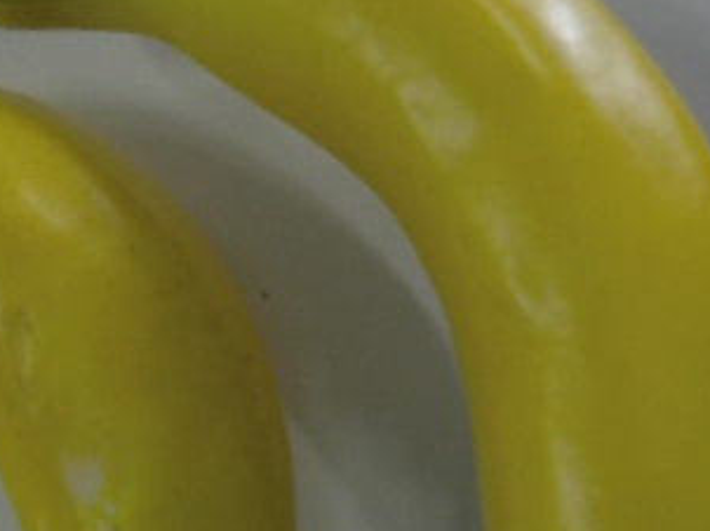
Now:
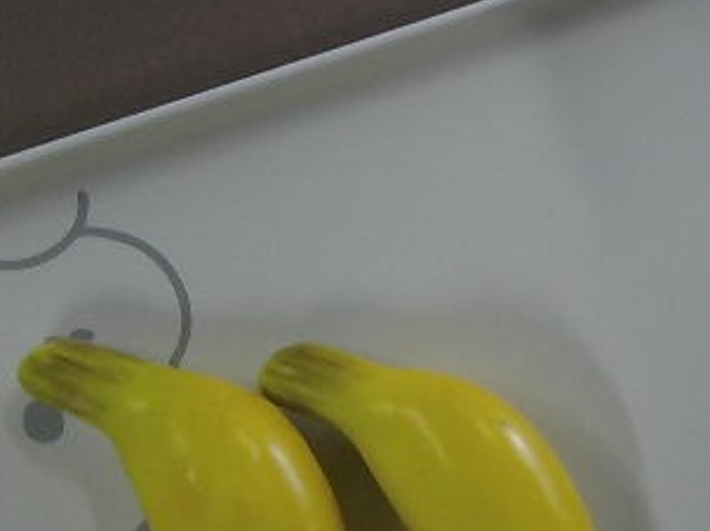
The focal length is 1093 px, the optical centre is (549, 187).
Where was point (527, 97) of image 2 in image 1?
out of view
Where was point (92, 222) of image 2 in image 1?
out of view
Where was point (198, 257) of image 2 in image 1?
out of view
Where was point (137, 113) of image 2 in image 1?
out of view
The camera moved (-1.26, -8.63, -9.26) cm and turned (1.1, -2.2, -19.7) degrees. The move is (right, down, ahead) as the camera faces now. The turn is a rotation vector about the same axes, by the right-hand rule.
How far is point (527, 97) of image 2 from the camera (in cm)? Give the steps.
In image 1: out of view, so can't triangulate
Estimated depth ≈ 28.9 cm
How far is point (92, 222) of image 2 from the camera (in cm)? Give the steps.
In image 1: out of view, so can't triangulate
Estimated depth ≈ 26.4 cm
